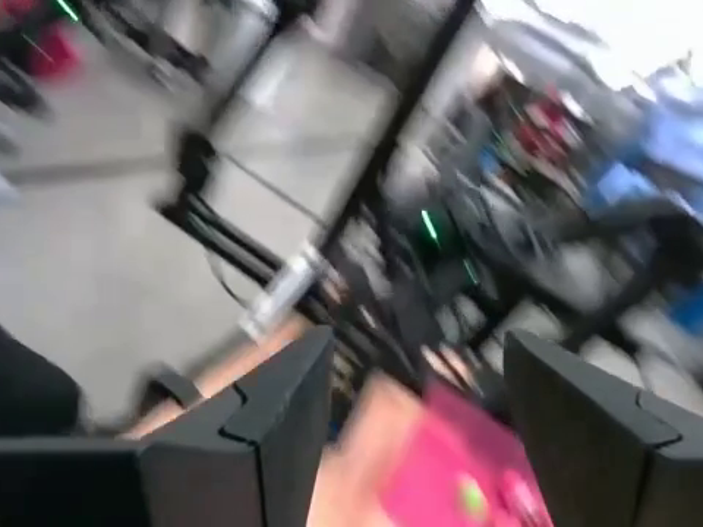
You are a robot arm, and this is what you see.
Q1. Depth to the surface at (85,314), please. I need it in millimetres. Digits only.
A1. 1672

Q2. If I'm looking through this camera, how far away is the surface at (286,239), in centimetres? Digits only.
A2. 271.8

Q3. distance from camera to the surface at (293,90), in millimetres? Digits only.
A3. 4377

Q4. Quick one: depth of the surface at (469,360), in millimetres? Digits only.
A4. 837

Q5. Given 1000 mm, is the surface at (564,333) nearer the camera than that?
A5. Yes.

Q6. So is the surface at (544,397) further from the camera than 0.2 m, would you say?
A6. No.

